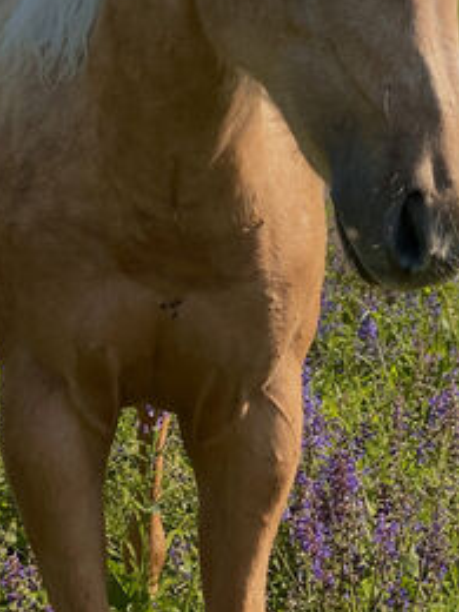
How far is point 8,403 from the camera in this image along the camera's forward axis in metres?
3.21

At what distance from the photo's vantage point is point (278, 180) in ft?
10.5

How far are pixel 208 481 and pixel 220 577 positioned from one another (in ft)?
0.66

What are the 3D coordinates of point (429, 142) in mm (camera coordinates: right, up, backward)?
(305, 249, -2391)

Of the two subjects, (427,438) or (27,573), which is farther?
(427,438)

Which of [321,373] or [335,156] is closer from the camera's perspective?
[335,156]

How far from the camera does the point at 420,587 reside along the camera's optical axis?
3813 millimetres

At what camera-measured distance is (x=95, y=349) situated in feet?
10.3

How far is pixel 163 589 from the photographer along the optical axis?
4182 millimetres

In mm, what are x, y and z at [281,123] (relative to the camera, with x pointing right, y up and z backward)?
(107, 377, -3243)

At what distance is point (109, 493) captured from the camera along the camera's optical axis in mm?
4561

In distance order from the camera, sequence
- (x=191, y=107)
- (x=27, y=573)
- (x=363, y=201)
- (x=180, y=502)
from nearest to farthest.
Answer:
(x=363, y=201), (x=191, y=107), (x=27, y=573), (x=180, y=502)

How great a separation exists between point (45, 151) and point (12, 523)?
153cm

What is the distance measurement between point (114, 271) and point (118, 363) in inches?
7.5

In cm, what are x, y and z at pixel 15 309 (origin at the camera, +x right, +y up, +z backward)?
(-44, -1, -326)

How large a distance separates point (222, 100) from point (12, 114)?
0.51 meters

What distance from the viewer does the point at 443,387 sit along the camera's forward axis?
5021 mm

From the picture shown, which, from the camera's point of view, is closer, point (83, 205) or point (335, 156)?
point (335, 156)

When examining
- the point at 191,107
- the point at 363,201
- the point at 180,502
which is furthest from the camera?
the point at 180,502

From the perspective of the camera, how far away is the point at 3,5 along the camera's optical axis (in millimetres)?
3955

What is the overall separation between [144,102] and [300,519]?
1.27 m

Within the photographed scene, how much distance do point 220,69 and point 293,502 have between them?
162 cm
